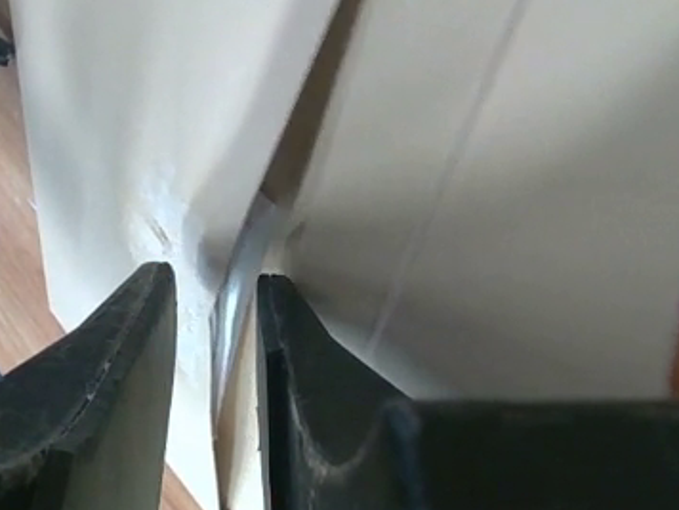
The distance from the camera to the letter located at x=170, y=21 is 12.7 centimetres.
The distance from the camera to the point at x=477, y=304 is 10.9 centimetres.
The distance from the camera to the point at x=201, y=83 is 12.9 centimetres.
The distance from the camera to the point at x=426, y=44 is 9.4 centimetres.
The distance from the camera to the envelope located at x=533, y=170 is 9.1 centimetres.
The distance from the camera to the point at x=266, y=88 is 11.7 centimetres.
